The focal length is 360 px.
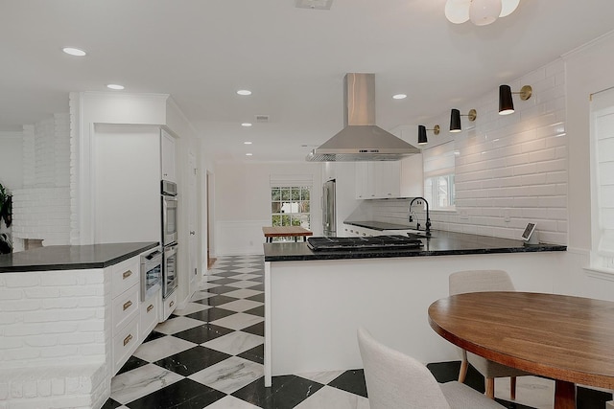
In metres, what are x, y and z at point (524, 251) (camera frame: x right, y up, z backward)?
(1.58, -0.34, -2.62)

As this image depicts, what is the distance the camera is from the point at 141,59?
2633 mm

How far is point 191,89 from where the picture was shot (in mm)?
3316

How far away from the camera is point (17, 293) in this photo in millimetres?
2088

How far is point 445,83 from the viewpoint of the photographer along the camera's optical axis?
3225 mm

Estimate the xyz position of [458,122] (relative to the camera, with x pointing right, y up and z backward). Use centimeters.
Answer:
(142, 77, -338)

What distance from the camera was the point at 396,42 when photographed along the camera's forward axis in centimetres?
240

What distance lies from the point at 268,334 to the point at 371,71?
7.08 ft

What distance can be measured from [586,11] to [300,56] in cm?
172

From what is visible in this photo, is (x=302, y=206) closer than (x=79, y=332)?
No

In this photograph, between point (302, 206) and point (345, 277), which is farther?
point (302, 206)

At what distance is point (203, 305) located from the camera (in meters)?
4.31

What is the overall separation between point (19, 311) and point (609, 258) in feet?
12.1

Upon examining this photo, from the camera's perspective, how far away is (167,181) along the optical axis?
372cm

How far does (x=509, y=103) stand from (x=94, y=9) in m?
2.79

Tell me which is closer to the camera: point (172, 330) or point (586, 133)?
point (586, 133)

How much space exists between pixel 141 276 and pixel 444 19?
283 cm

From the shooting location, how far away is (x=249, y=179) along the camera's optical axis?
8.73 meters

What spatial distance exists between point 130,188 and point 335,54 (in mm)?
2298

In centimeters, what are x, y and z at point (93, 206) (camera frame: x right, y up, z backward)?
(-202, -2, -341)

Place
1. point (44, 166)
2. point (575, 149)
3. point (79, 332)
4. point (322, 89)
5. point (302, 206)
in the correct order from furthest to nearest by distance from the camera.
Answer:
point (302, 206), point (44, 166), point (322, 89), point (575, 149), point (79, 332)

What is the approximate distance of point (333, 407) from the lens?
2102 millimetres

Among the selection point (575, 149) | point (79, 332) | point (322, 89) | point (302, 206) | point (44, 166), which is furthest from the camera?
point (302, 206)
